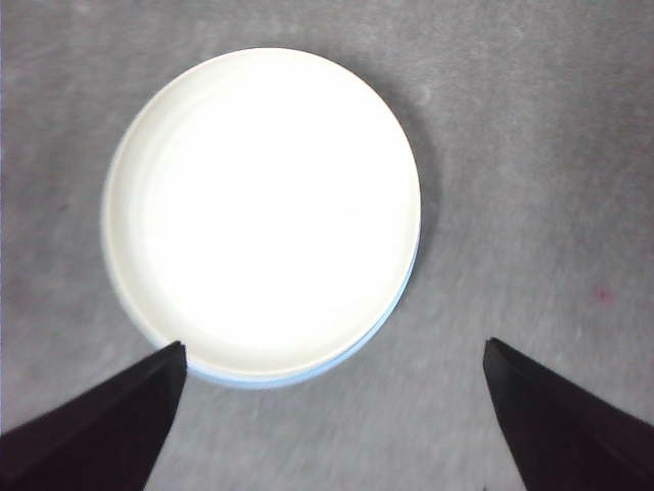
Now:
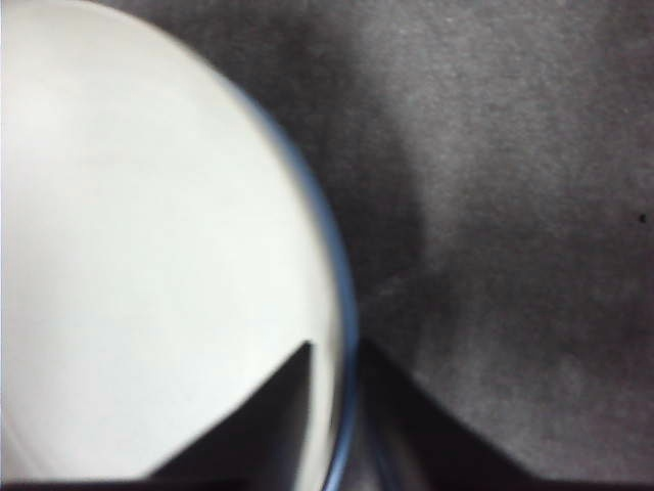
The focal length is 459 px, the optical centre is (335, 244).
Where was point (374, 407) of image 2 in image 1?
on the gripper
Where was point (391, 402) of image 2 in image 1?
on the gripper
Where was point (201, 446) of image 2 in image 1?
on the gripper
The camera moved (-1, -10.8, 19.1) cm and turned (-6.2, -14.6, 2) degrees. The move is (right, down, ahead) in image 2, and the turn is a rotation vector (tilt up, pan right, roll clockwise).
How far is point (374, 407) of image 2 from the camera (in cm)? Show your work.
In image 1: it moves with the camera, so can't triangulate
Depth by eye ≈ 10.0 cm
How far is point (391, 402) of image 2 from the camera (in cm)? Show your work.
In image 1: it moves with the camera, so can't triangulate
Depth by eye ≈ 8.8 cm
